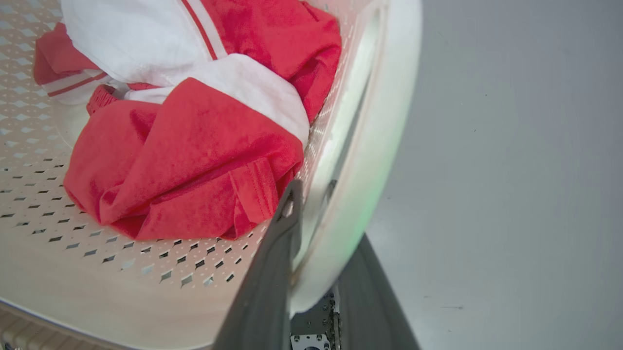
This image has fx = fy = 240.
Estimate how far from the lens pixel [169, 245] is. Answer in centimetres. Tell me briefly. Close to 17.9 cm.
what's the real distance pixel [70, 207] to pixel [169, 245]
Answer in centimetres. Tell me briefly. Around 8.2 cm.
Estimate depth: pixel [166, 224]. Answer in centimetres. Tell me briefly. Estimated at 17.7 cm.
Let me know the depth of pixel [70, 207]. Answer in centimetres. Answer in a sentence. It's roughly 17.7 cm from the lens.
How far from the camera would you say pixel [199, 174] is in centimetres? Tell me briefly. About 18.0 cm.
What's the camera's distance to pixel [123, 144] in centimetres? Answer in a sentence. It's about 17.2 cm away.
